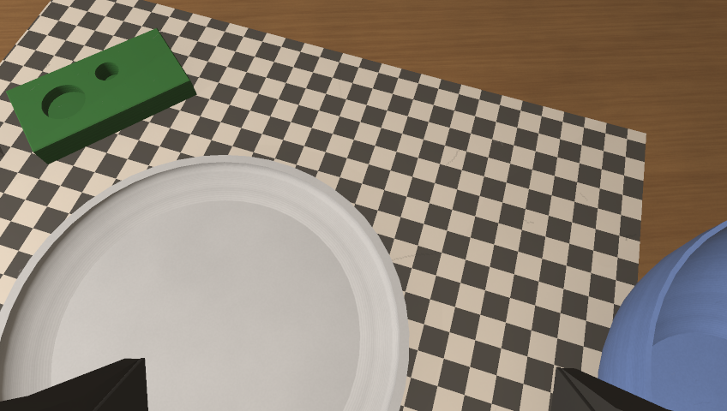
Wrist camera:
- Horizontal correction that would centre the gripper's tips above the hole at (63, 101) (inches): 7.5
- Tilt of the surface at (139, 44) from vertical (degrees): 90
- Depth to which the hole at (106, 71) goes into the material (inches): 0.4
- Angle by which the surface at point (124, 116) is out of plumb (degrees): 0
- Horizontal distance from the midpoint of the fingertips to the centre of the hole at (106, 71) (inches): 7.6
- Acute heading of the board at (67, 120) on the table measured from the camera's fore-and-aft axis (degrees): 51
